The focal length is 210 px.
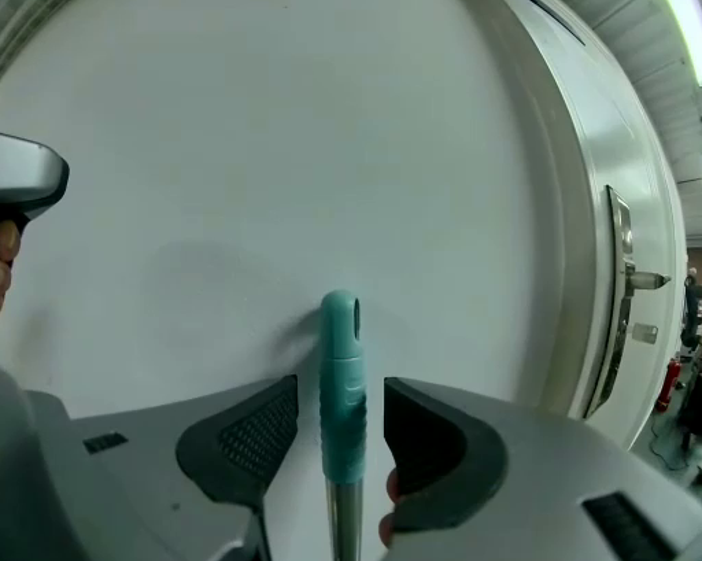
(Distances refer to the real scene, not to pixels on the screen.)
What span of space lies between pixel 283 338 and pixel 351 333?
43 mm

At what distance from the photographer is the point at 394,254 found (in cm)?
12.0

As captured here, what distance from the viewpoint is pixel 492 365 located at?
138 mm

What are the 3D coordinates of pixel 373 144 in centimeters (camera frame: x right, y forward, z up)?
(1.5, 11.5, 8.4)

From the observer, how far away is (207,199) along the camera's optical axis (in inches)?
3.99

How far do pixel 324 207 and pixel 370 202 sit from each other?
2.8cm

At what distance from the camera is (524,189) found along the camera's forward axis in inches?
5.32

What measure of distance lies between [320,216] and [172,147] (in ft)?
0.373

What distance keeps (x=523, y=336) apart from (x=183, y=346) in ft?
0.817

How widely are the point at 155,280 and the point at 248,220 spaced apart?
74mm

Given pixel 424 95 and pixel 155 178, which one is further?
pixel 424 95

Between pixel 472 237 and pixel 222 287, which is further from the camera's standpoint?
pixel 472 237

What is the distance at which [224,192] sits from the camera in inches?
4.04

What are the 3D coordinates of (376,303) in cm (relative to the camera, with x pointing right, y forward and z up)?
(1.5, 12.0, -1.4)

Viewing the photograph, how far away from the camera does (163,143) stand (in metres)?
0.092

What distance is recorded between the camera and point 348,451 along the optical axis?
0.098 meters

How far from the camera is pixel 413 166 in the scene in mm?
119

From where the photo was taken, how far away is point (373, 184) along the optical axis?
11.6 cm

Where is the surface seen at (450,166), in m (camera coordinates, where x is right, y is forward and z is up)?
(0.068, 0.123, 0.077)

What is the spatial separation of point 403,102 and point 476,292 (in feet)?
0.465
